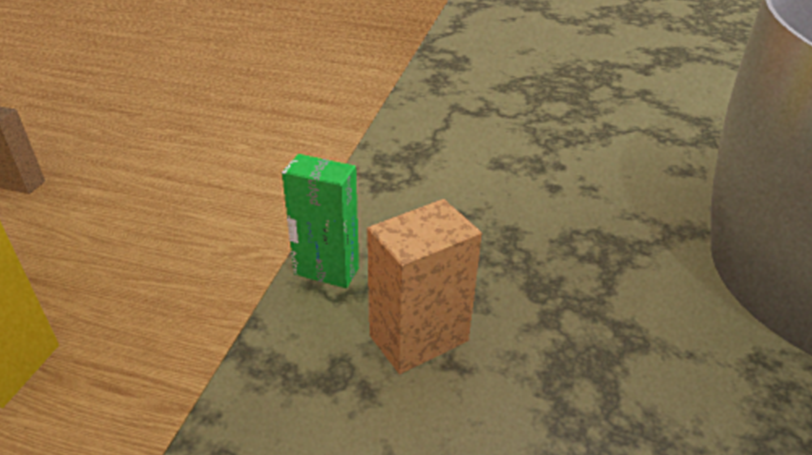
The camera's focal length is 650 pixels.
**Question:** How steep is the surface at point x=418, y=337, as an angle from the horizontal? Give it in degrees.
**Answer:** 90°

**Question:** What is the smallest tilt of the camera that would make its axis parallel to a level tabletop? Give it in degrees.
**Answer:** 39°

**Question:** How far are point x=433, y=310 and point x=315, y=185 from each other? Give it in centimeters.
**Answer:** 8.3 cm

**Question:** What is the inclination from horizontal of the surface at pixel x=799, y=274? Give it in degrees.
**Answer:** 80°

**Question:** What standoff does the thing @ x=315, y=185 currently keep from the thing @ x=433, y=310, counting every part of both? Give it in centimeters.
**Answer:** 3.5 cm

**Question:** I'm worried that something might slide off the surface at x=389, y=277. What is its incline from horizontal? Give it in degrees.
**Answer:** 90°

